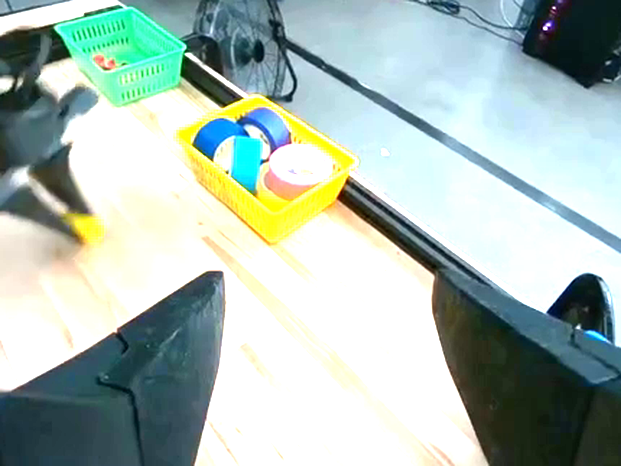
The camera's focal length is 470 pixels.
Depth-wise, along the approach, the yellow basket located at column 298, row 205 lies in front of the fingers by 290 mm.
